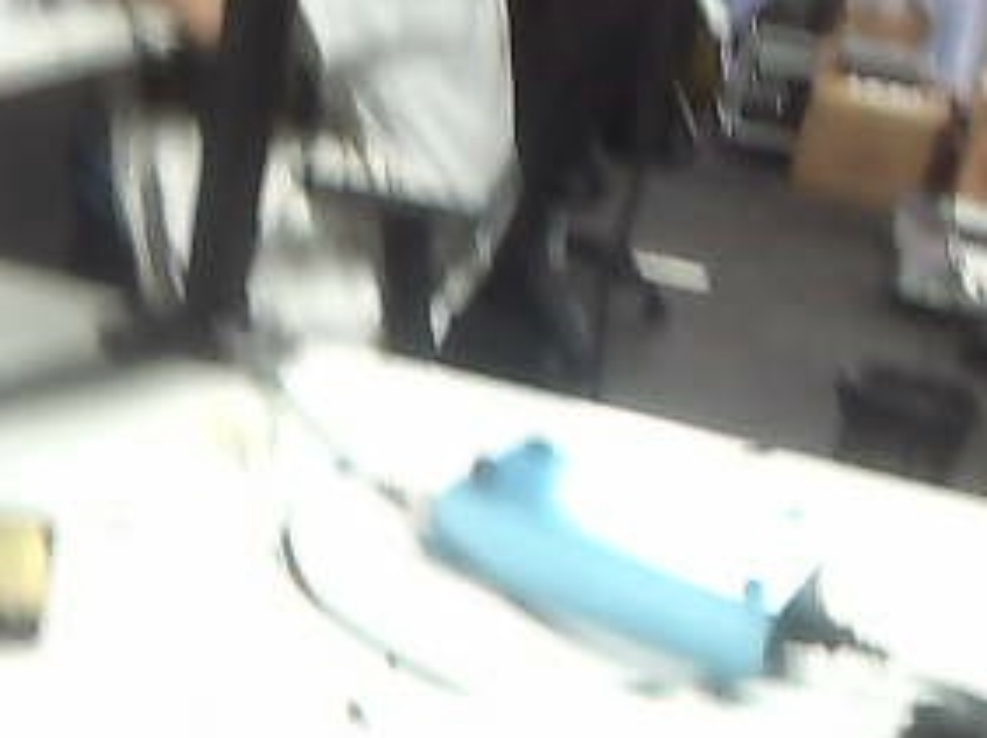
**Question:** How much is the width of the box near (876, 131)? Reply in plain English.
**Answer:** Around 38 cm across.

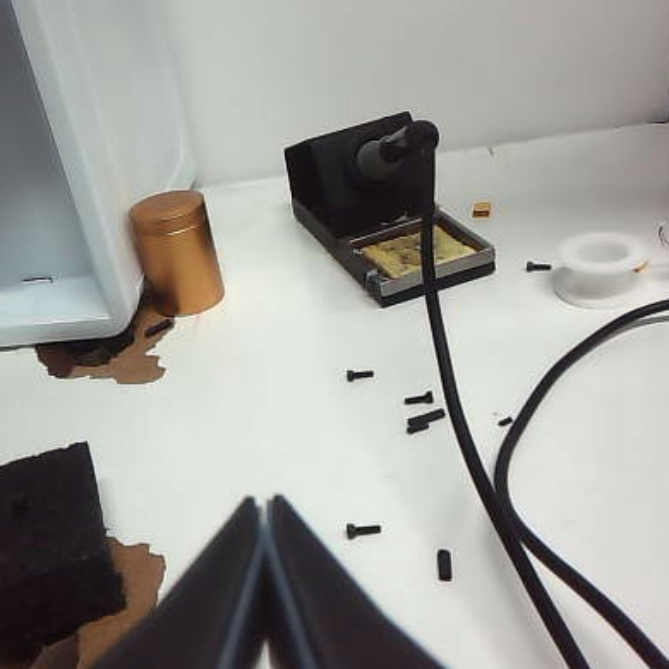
**Question:** How much is the width of the tape roll? Reply in plain English.
**Answer:** Around 4 cm across.

